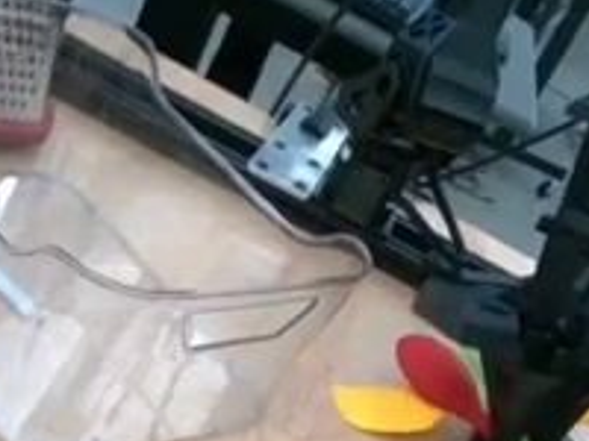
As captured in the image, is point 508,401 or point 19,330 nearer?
point 19,330

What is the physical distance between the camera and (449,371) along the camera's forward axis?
0.56 m

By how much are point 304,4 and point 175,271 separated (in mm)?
518

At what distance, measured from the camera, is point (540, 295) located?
1.673ft

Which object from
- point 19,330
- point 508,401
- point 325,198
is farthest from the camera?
point 325,198

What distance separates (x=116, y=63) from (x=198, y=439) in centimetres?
40.2

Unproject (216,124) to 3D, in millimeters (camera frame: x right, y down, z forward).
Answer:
(-57, -72, 770)

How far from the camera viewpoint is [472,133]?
2.272 ft

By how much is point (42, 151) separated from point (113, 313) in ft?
1.01

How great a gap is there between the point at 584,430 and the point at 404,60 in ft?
0.95

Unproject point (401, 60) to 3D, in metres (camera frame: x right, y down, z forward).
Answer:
(0.077, -0.110, 0.676)

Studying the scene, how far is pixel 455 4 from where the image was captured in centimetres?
66.2

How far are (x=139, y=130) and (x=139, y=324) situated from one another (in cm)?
38.0

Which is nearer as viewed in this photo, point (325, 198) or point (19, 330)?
point (19, 330)

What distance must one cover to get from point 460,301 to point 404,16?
0.60 metres

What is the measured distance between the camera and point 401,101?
67.4 cm

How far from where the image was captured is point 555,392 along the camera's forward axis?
1.701ft

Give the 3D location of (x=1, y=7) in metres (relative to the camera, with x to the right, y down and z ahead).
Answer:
(-0.162, -0.118, 0.587)

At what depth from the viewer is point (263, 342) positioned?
17.33 inches

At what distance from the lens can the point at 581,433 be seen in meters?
0.64

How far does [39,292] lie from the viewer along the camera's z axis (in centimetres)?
37.5

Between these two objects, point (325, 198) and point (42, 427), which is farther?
point (325, 198)

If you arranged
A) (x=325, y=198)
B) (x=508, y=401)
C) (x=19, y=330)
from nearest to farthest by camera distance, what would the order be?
1. (x=19, y=330)
2. (x=508, y=401)
3. (x=325, y=198)
